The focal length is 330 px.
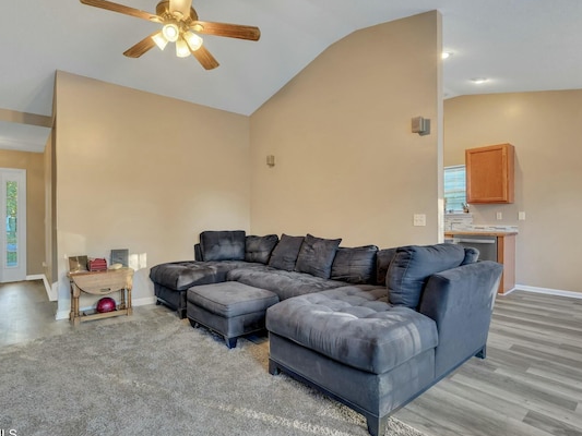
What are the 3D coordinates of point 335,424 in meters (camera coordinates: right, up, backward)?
(0.25, -1.17, -1.83)

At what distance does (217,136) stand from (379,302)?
379 cm

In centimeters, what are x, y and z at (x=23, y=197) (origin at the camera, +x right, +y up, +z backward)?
(-504, 38, -594)

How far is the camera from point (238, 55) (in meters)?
4.16

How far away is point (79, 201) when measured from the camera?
12.5ft

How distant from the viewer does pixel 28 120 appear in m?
4.51

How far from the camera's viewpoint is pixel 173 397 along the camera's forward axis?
2.07 metres

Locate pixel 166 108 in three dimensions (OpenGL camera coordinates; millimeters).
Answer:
(-1771, 1555, -4572)

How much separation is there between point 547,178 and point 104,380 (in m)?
6.17

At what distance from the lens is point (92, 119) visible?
3926 mm

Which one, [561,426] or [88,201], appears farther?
[88,201]

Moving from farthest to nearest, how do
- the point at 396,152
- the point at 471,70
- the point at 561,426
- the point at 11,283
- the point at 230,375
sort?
the point at 11,283 > the point at 471,70 > the point at 396,152 > the point at 230,375 > the point at 561,426

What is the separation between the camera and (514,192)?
5353 millimetres

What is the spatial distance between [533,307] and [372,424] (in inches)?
144

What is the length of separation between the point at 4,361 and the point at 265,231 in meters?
3.48

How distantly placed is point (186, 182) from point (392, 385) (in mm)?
3922

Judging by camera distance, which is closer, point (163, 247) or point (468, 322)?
point (468, 322)

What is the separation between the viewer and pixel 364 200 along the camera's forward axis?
13.0ft

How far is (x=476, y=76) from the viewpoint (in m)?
4.55

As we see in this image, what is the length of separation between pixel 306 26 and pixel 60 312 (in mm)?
4437

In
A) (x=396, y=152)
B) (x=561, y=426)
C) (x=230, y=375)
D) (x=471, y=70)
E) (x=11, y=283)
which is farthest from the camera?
(x=11, y=283)

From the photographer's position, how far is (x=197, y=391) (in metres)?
2.14
